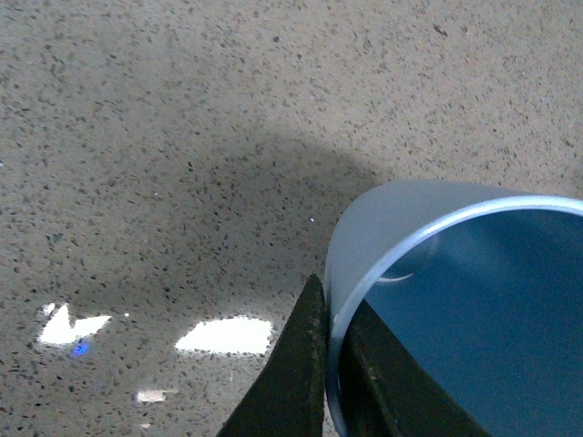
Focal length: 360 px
In camera coordinates, the surface at x=286, y=250 has a depth of 7.3 inches.
In camera coordinates, the surface at x=222, y=58 has a depth of 6.9 inches.
In camera coordinates, the surface at x=443, y=310 has a depth of 5.9 inches.
In camera coordinates, the surface at x=66, y=169 has a depth of 5.9 inches.
